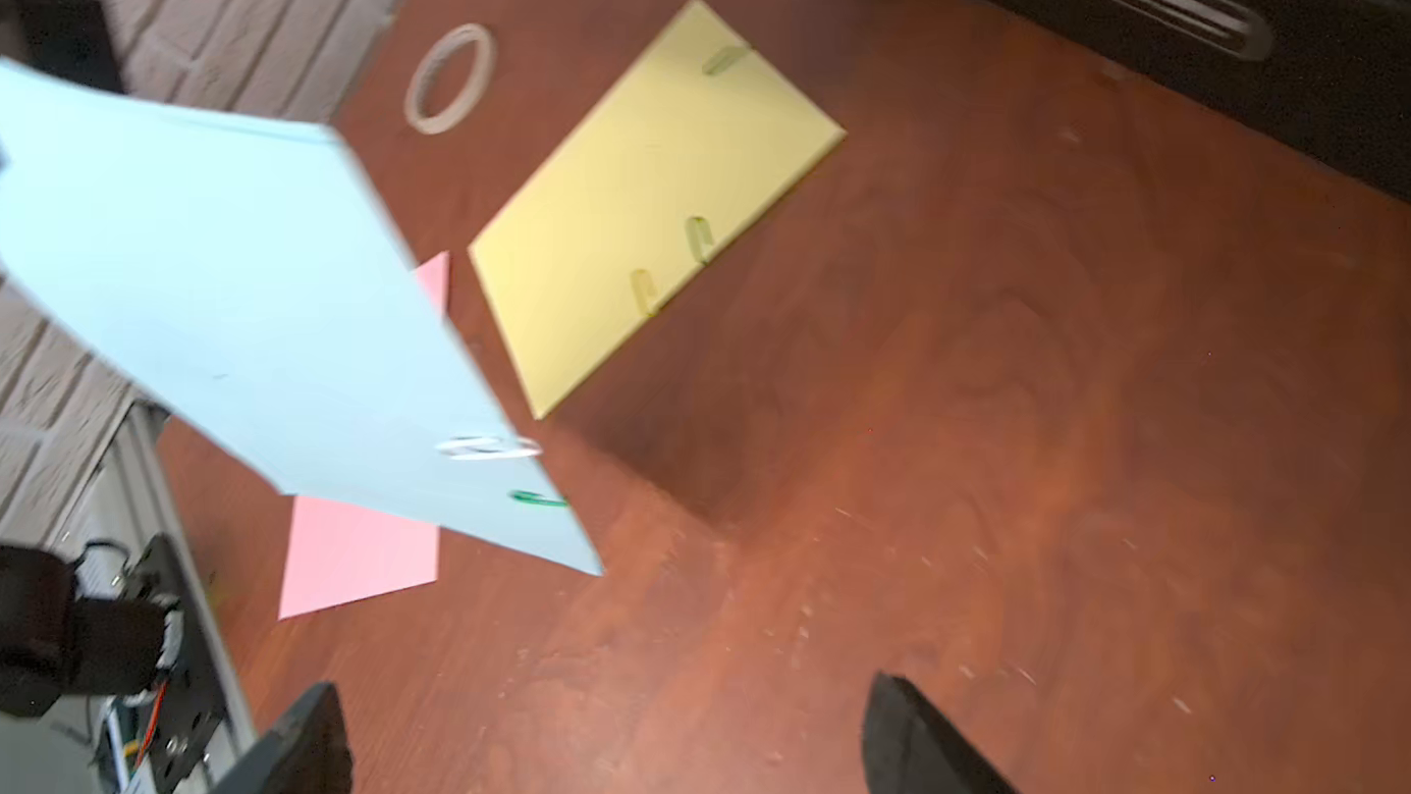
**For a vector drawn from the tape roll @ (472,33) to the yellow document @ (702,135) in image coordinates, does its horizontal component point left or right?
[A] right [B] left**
[A]

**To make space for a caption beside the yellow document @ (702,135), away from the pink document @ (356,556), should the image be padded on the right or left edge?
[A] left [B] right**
[B]

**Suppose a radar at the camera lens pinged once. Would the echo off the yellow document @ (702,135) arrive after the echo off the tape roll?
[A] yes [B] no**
[B]

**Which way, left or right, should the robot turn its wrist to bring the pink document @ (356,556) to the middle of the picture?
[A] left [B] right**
[A]

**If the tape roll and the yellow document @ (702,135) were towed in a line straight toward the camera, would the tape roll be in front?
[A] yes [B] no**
[B]

